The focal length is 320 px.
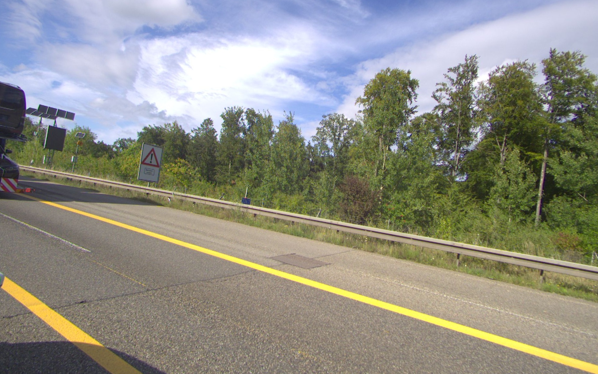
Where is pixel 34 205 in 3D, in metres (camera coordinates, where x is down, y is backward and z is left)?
(0.57, -10.57, 8.67)

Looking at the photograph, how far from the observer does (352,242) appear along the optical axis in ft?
35.2

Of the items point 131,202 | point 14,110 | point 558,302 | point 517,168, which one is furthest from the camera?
point 517,168

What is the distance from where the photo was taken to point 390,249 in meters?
10.2

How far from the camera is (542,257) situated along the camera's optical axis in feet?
29.7

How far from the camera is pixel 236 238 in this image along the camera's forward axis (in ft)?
30.0

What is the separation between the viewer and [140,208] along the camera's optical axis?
13499mm

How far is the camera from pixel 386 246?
10214mm

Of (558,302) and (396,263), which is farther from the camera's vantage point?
(396,263)

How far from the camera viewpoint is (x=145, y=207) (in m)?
14.4

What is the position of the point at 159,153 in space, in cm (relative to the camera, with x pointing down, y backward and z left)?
(-186, -1851, 801)

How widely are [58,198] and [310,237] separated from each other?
10470 mm

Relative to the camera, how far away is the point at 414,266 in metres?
8.37

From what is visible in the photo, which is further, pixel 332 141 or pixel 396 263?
pixel 332 141

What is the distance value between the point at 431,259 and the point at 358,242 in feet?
7.97

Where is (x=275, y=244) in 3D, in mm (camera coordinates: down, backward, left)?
(1557, -8889, 653)

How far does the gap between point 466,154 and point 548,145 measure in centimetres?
1068

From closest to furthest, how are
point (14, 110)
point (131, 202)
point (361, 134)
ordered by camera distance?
point (14, 110), point (131, 202), point (361, 134)

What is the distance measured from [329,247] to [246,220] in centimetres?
458

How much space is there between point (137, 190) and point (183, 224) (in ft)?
30.0

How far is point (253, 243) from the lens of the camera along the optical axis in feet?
28.7

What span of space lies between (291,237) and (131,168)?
1304 inches

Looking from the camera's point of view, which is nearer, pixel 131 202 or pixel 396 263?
pixel 396 263
